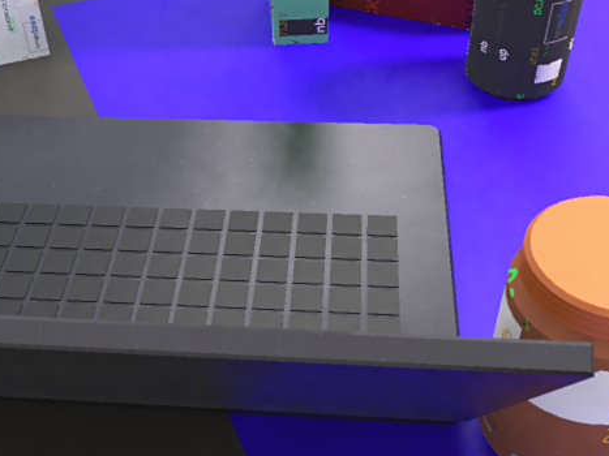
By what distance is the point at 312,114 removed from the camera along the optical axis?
0.584 meters

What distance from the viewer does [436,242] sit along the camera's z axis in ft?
1.561

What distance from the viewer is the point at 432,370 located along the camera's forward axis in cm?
21.3

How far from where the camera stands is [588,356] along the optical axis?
0.683ft

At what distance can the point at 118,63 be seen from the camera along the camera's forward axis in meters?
0.631

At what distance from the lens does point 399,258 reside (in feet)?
1.532

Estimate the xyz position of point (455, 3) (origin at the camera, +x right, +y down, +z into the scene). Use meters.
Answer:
(0.108, -0.161, 0.649)

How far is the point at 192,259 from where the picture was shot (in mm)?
464

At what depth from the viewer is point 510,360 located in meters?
0.208

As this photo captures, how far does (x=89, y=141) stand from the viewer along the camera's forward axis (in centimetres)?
54.3
